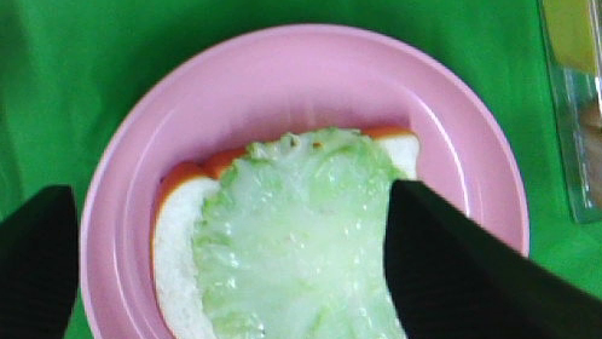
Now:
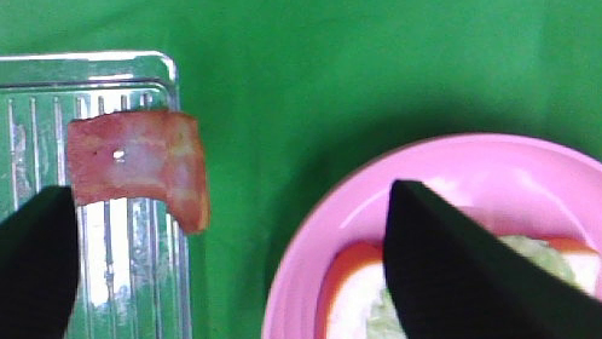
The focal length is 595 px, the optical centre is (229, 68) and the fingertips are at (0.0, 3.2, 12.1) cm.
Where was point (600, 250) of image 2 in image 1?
[419, 132]
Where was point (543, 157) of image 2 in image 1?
[351, 44]
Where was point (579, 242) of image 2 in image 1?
[400, 126]
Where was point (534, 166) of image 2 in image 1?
[345, 52]
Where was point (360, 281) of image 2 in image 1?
[180, 200]
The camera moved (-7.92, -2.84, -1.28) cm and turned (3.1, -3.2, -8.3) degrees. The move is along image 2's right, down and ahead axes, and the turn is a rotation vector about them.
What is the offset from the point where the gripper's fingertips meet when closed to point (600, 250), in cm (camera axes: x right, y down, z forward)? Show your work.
In image 1: (419, 132)
Lens distortion: small
Without the rotation = (419, 132) rotated by (-3.1, 3.2, 8.3) degrees = (444, 196)
Parallax in x = 444 - 600 = -156 px
Pixels from centre = 444 - 229 = 215 px
Depth = (focal length * move right - pixels from centre * move ahead) / parallax = (595 * (-7.92) - 215 * (-1.28)) / (-156) = (-4712.4 - (-275.2)) / (-156) = -4437.2 / (-156) = 28.4 cm
Right of the camera ≈ 17.4 cm
Down from the camera ≈ 8.6 cm
From the fingertips = (right, down, depth) - fingertips = (17.4, 8.6, 28.4) - (0.0, 3.2, 12.1) = (17.4, 5.4, 16.3) cm
Between the fingers? no
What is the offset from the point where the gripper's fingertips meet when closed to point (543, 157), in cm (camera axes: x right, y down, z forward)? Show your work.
In image 1: (351, 44)
Lens distortion: small
Without the rotation = (351, 44) rotated by (-3.1, 3.2, 8.3) degrees = (386, 97)
Parallax in x = 386 - 543 = -157 px
Pixels from centre = 386 - 229 = 157 px
Depth = (focal length * move right - pixels from centre * move ahead) / parallax = (595 * (-7.92) - 157 * (-1.28)) / (-157) = (-4712.4 - (-200.96)) / (-157) = -4511.44 / (-157) = 28.7 cm
Right of the camera ≈ 14.9 cm
Down from the camera ≈ 4.3 cm
From the fingertips = (right, down, depth) - fingertips = (14.9, 4.3, 28.7) - (0.0, 3.2, 12.1) = (14.9, 1.1, 16.6) cm
Between the fingers? no
